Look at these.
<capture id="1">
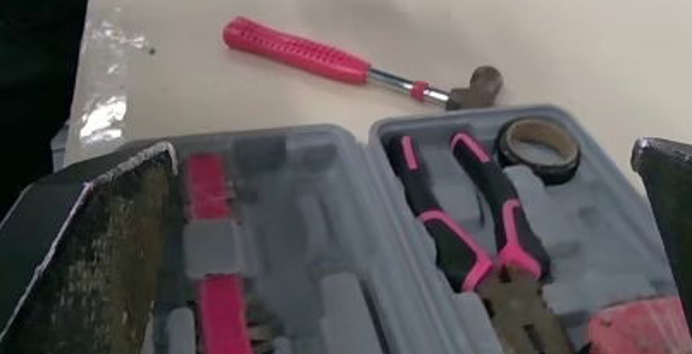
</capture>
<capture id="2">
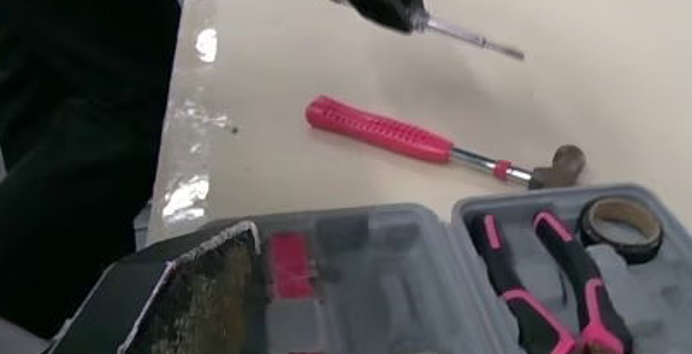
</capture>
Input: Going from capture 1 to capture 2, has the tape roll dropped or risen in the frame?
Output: Dropped
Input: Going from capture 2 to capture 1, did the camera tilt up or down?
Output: Down
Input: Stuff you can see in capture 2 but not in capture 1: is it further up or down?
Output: Up
